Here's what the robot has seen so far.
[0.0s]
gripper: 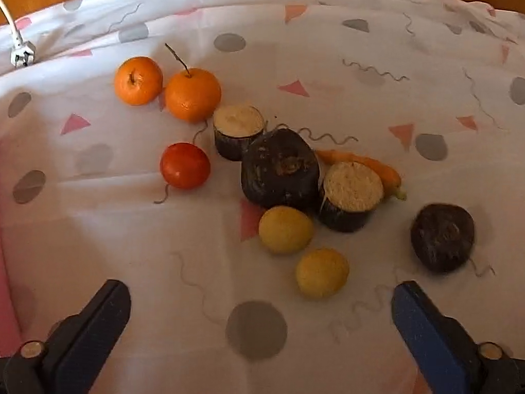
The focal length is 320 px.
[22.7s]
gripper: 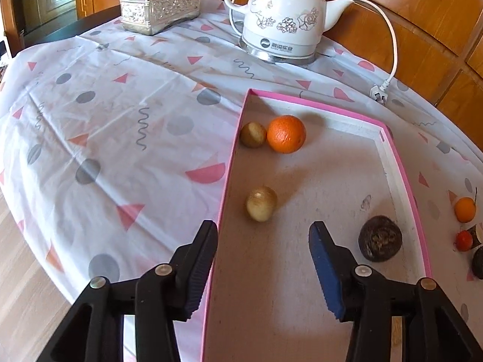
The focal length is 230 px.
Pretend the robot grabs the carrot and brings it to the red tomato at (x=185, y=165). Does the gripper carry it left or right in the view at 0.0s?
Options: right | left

left

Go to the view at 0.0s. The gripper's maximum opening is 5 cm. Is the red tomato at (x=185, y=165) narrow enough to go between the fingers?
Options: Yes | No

Yes

